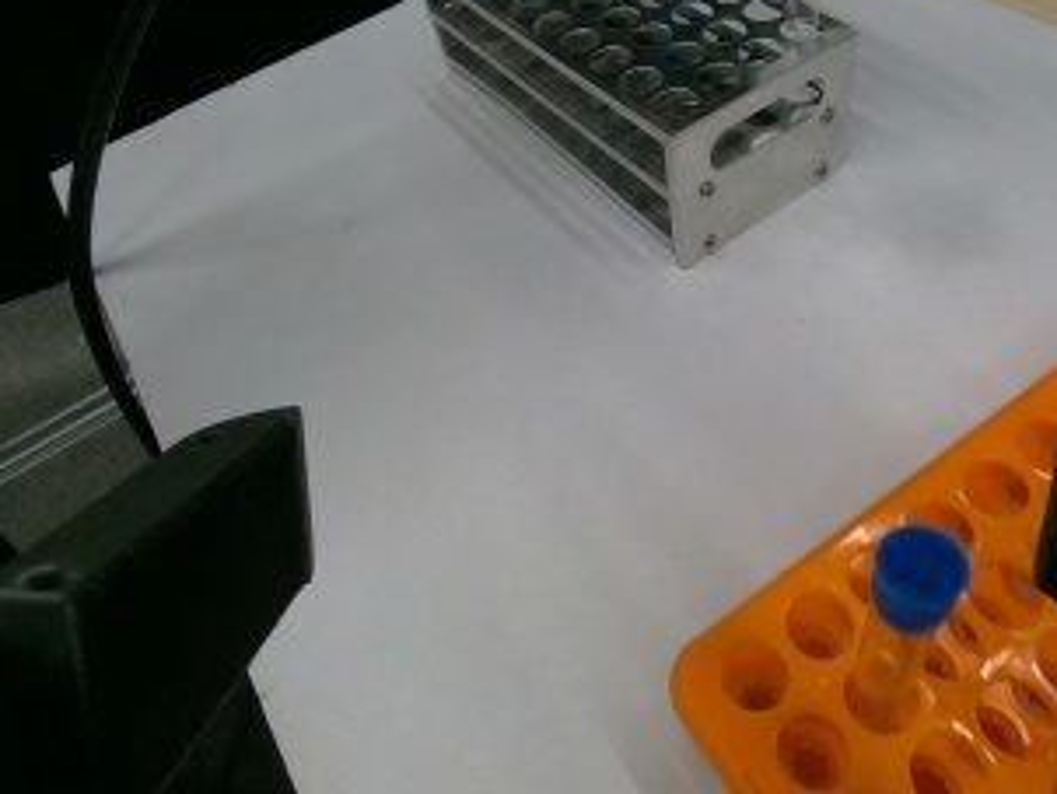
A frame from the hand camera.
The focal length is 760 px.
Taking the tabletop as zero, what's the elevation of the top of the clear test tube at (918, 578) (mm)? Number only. 124
